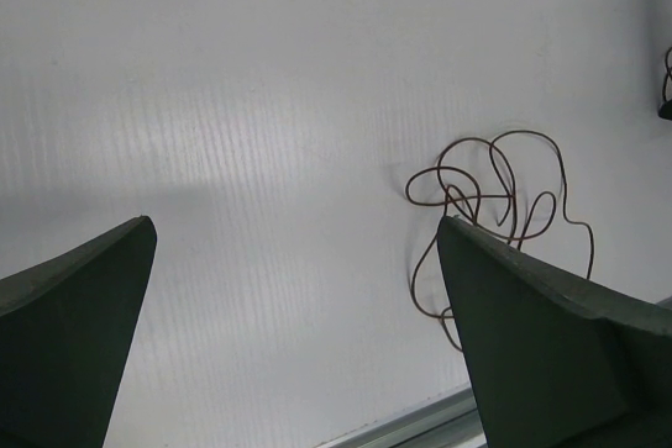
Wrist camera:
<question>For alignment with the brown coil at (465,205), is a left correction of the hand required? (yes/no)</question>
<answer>no</answer>
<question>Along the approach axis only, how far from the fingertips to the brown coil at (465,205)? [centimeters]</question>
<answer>10.9 centimeters</answer>
